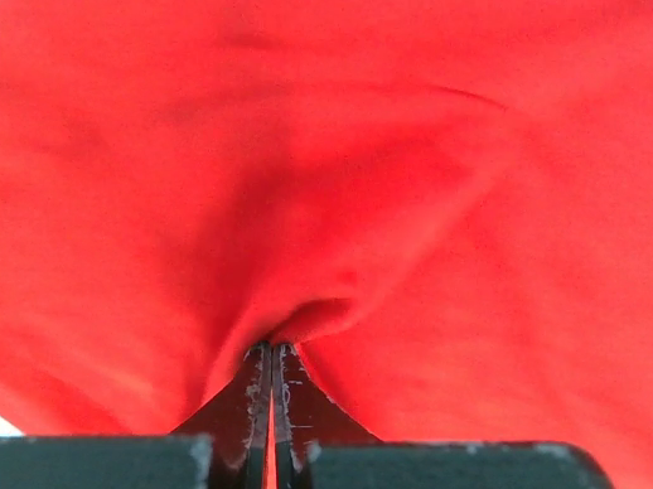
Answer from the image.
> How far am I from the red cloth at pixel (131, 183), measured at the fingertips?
The gap between the jaw tips and the red cloth is about 6.4 centimeters.
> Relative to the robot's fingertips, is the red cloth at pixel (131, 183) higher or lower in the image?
The red cloth at pixel (131, 183) is higher in the image.
